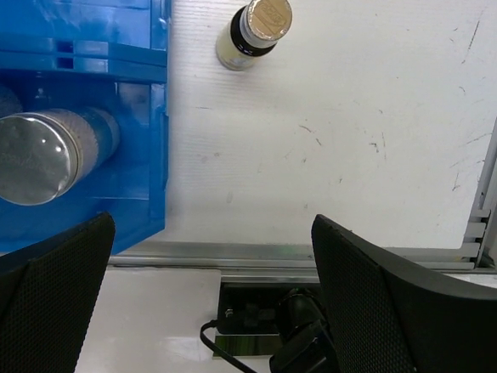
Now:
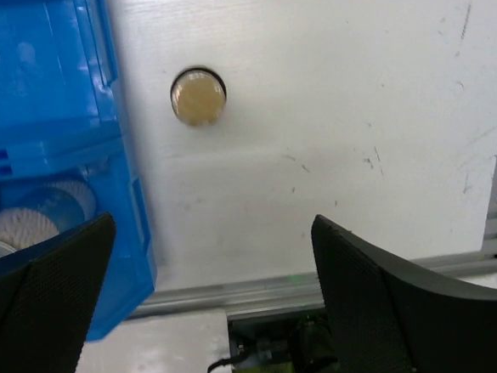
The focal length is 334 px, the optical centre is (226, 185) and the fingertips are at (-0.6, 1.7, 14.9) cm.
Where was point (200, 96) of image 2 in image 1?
[271, 8]
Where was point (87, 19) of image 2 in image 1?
out of view
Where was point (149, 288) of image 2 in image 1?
[161, 223]
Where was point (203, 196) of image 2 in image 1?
[221, 150]
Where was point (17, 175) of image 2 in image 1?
[77, 70]
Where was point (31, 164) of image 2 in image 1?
[92, 62]
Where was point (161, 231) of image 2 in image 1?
[176, 178]
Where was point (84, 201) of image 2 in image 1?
[113, 130]
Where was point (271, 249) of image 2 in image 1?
[273, 216]
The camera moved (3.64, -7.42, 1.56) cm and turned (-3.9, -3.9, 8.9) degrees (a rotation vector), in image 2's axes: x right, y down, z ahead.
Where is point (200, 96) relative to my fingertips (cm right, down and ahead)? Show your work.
Same point in image 1: (271, 8)
Lens distortion: small
Without the rotation = (271, 8) rotated by (3.9, 3.9, -8.9) degrees = (265, -31)
Disparity in y = -31 − 96 = -127 px
Pixels from centre = -31 − 185 = -216 px
Depth = (focal length × move down − pixels from centre × move ahead) / disparity = (334 × (-7.42) − (-216) × 1.56) / (-127) = (-2478.28 − (-336.96)) / (-127) = -2141.32 / (-127) = 16.9 cm
Right of the camera = (x − centre x) × depth / focal length = (200 − 226) × 16.9 / 334 = -1.3 cm
Down from the camera = (y − centre y) × depth / focal length = (96 − 185) × 16.9 / 334 = -4.5 cm
Offset = (right, down, depth) − fingertips = (-1.3, -4.5, 16.9) − (-0.6, 1.7, 14.9) = (-0.7, -6.2, 2.0) cm
Between the fingers? no
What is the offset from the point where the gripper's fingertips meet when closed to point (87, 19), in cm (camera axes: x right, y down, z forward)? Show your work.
Same point in image 1: out of view, so can't triangulate
Estimated depth ≈ 24.2 cm
Right of the camera ≈ -10.2 cm
Down from the camera ≈ -12.2 cm
Offset = (right, down, depth) − fingertips = (-10.2, -12.2, 24.2) − (-0.6, 1.7, 14.9) = (-9.6, -13.9, 9.3) cm
Between the fingers? no
